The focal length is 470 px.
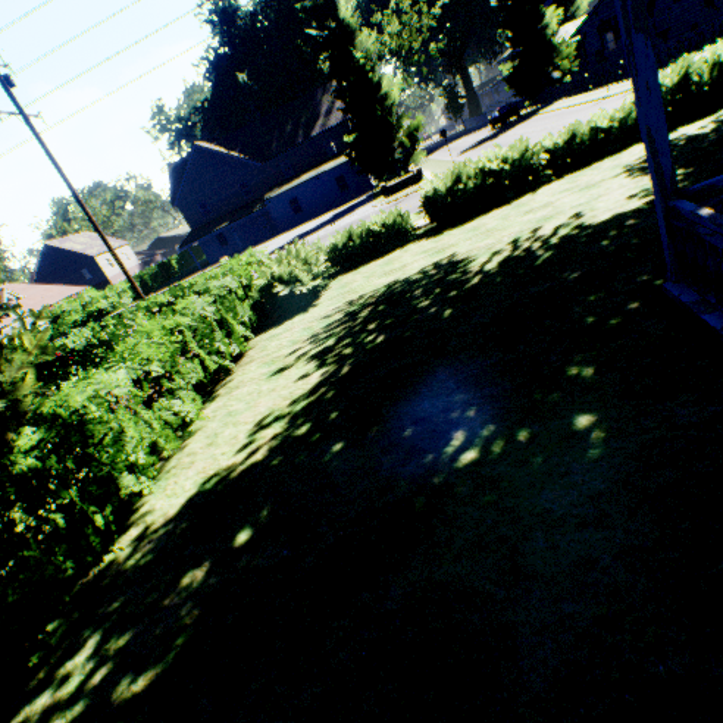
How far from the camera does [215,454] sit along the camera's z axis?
7.31 meters

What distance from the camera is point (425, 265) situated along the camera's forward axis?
11.9 m

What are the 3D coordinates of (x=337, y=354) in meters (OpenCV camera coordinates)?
(-0.46, -0.13, 8.89)

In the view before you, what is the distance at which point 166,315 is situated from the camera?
10.6m

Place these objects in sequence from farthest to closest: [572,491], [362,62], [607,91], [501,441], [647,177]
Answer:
[362,62], [607,91], [647,177], [501,441], [572,491]

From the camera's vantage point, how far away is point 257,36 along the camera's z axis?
5564 centimetres

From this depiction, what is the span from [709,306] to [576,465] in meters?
2.41

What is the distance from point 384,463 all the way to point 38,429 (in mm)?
4525

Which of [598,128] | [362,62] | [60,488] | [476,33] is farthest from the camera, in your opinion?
[476,33]

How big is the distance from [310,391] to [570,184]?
32.4 feet

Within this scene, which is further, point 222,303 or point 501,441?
point 222,303

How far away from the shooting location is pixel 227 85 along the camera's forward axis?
59.7 m

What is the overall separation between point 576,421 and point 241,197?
51.4 meters

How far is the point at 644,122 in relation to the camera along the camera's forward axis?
4815 millimetres

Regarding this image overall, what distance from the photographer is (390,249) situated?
1554cm

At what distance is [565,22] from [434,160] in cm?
4084

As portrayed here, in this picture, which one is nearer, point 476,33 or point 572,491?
point 572,491

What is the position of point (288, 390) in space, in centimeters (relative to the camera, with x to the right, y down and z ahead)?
(-129, 50, 837)

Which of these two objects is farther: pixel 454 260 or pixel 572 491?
pixel 454 260

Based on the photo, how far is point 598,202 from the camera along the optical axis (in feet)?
33.8

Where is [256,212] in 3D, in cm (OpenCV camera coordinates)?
(-1027, -1462, 4588)

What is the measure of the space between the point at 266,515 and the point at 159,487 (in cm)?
272

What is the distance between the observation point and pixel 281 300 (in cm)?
1346
